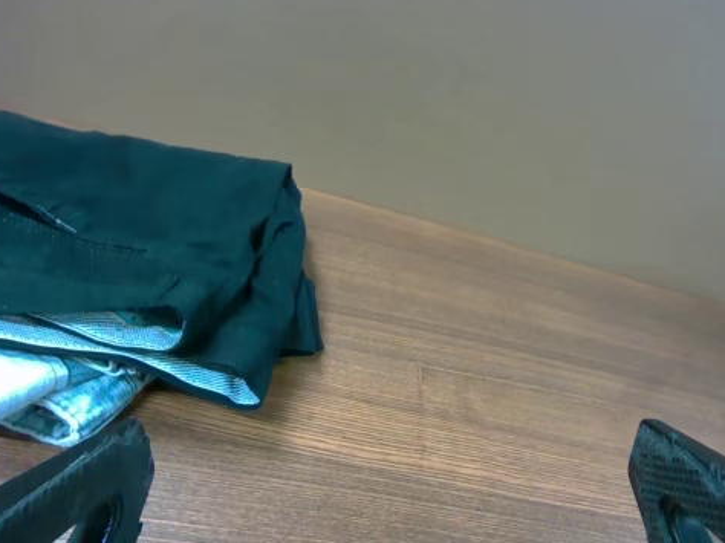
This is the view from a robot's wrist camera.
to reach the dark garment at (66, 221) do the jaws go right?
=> No
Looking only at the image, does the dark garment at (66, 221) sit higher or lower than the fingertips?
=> Higher
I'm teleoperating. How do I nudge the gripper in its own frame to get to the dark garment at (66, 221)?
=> Left: 20.4 cm / down: 3.6 cm / forward: 21.6 cm
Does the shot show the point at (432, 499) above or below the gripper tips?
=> Below
